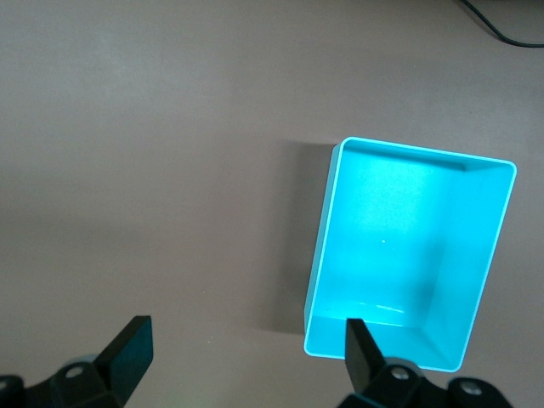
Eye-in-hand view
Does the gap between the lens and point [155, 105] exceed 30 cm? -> Yep
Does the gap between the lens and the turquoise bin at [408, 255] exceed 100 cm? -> Nope
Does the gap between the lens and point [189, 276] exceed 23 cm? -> Yep
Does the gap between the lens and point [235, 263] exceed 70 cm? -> Nope
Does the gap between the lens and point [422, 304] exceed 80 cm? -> Nope
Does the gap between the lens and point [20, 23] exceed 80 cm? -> Nope
